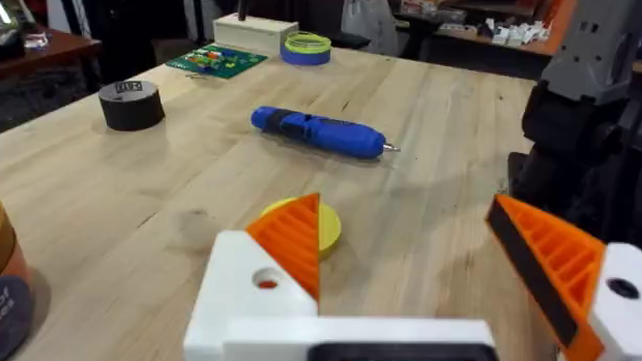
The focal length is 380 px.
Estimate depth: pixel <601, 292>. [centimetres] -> Somewhere near 13.9 cm.
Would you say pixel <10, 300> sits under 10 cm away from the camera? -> No
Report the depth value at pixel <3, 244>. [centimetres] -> The camera is 25.4 cm from pixel <3, 244>.
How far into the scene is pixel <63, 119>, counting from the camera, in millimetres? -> Somewhere near 589 mm.
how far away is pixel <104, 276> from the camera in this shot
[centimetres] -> About 34.7 cm from the camera.
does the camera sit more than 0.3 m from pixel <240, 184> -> Yes
